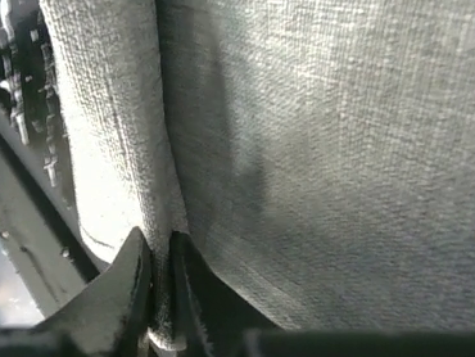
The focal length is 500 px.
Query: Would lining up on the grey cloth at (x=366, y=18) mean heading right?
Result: yes
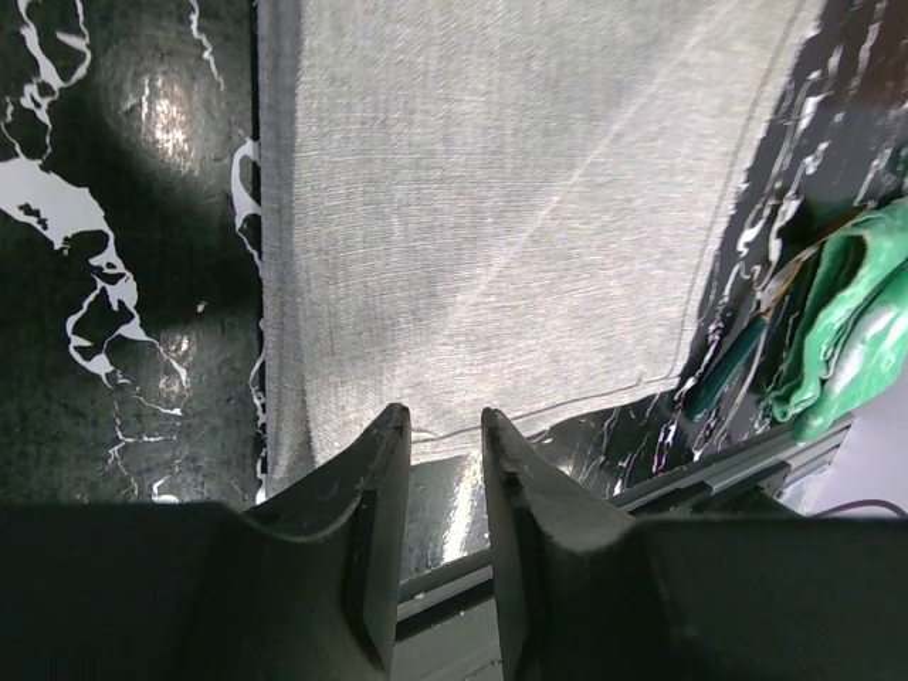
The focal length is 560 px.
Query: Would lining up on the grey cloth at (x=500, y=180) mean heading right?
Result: yes
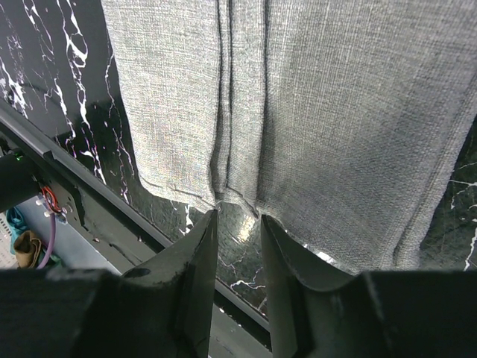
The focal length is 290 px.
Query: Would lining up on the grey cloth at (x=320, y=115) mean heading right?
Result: yes
